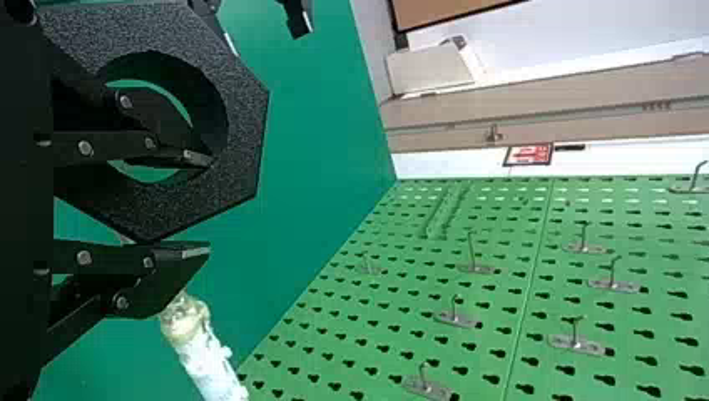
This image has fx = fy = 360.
lens-to-spot at (661, 132) distance: 1.27 meters
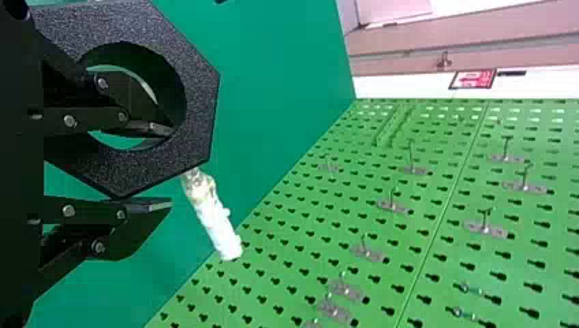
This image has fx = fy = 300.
lens-to-spot at (277, 36) distance: 0.90 meters
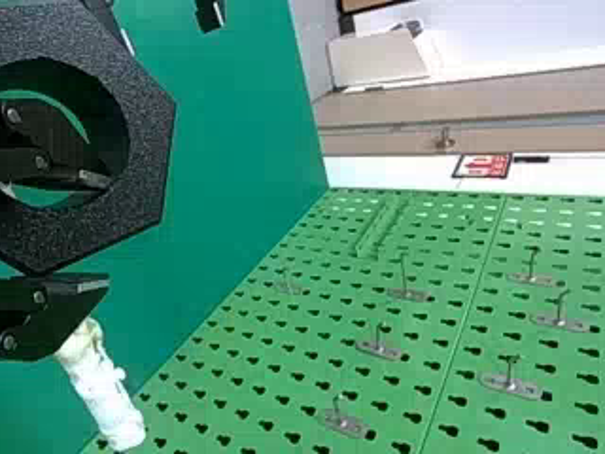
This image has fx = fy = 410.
lens-to-spot at (413, 69) distance: 2.54 meters
